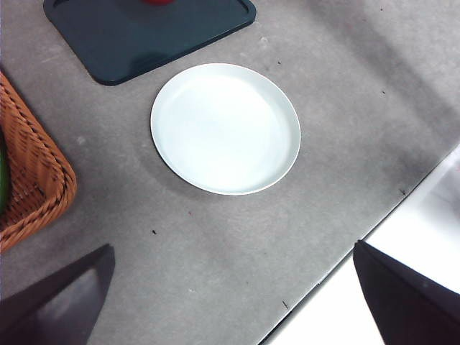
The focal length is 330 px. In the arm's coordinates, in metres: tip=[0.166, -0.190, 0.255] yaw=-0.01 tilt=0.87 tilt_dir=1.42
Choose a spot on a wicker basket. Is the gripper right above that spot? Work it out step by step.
Wicker basket: pixel (44, 181)
Where the gripper would land: (198, 314)
Error right in the picture ≈ -0.159 m
Error up in the picture ≈ 0.115 m
Picture right, in the arm's axes = (cos(yaw), sin(yaw)) = (cos(-0.01), sin(-0.01)) = (1.000, -0.010)
Picture up, in the arm's axes = (-sin(yaw), cos(yaw)) = (0.010, 1.000)
Move = error right × picture right + error up × picture up = -0.159 × (1.000, -0.010) + 0.115 × (0.010, 1.000) = (-0.158, 0.117) m
Target = tip + move = (0.166, -0.190) + (-0.158, 0.117) = (0.008, -0.073) m
Distance to move = √((-0.158)² + 0.117²) = 0.197 m
Lined up (within 0.02 m)? 0.197 ≥ 0.02, so no
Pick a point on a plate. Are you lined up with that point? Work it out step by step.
Plate: pixel (226, 127)
Where the gripper would land: (198, 314)
Error right in the picture ≈ 0.024 m
Error up in the picture ≈ 0.220 m
Picture right, in the arm's axes = (cos(yaw), sin(yaw)) = (cos(-0.01), sin(-0.01)) = (1.000, -0.010)
Picture up, in the arm's axes = (-sin(yaw), cos(yaw)) = (0.010, 1.000)
Move = error right × picture right + error up × picture up = 0.024 × (1.000, -0.010) + 0.220 × (0.010, 1.000) = (0.026, 0.220) m
Target = tip + move = (0.166, -0.190) + (0.026, 0.220) = (0.192, 0.030) m
Distance to move = √(0.026² + 0.220²) = 0.222 m
Lined up (within 0.02 m)? 0.222 ≥ 0.02, so no
